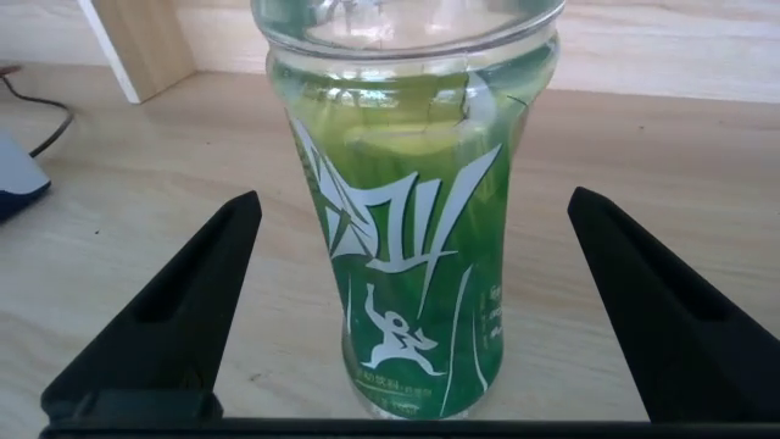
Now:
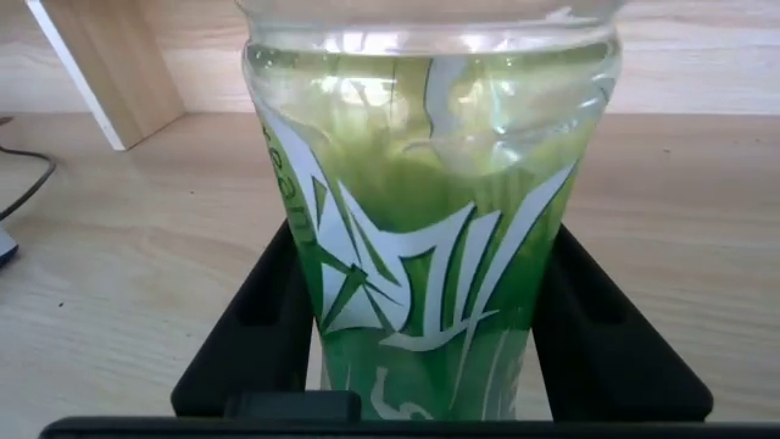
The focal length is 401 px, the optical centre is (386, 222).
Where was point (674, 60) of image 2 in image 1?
[656, 45]
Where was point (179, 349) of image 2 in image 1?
hidden
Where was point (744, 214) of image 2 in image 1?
[697, 182]
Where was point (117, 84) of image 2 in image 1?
[135, 39]
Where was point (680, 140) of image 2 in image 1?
[654, 118]
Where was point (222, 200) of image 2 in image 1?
[237, 151]
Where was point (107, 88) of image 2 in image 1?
[126, 42]
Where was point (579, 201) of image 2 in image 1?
[558, 166]
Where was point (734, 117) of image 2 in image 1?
[705, 101]
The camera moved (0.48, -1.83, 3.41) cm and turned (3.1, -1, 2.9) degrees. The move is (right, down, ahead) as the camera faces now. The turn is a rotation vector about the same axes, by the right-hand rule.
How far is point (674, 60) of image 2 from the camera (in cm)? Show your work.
Same point in image 1: (656, 45)
Lens distortion: small
Corrected for the turn = (656, 45) rotated by (-3.1, 1, -2.9) degrees = (651, 55)
Disparity in x = 651 - 674 = -23 px
Pixels from centre = 651 - 386 = 265 px
Depth = (focal length · move right - pixels from centre · move ahead) / disparity = (401 · 0.48 - 265 · 3.41) / (-23) = (192.48 - 903.65) / (-23) = -711.17 / (-23) = 30.9 cm
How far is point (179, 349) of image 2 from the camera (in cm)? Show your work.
Same point in image 1: hidden, so can't triangulate
Depth by eye ≈ 21.0 cm
